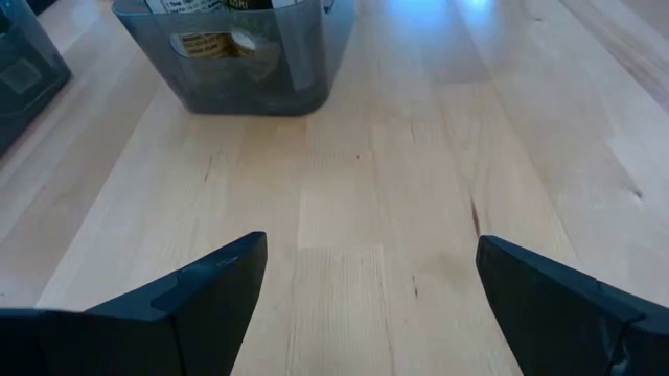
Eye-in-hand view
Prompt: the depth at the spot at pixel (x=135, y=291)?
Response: 0.066 meters

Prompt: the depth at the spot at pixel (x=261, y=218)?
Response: 0.195 meters

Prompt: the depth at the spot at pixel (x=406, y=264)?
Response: 0.168 meters

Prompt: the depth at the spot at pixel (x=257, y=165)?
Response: 0.223 meters

